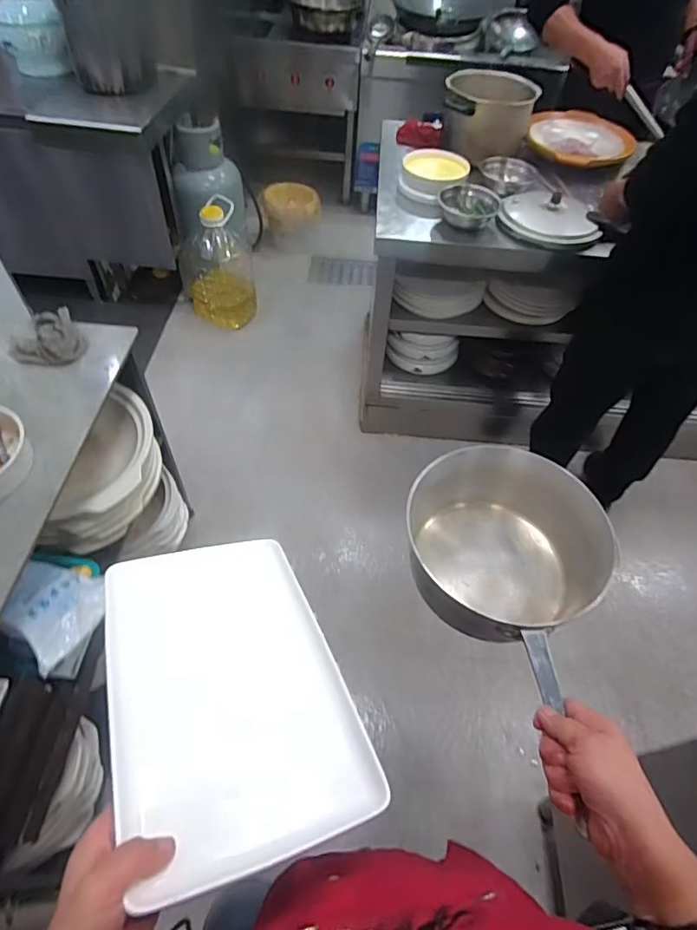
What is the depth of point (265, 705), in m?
0.469
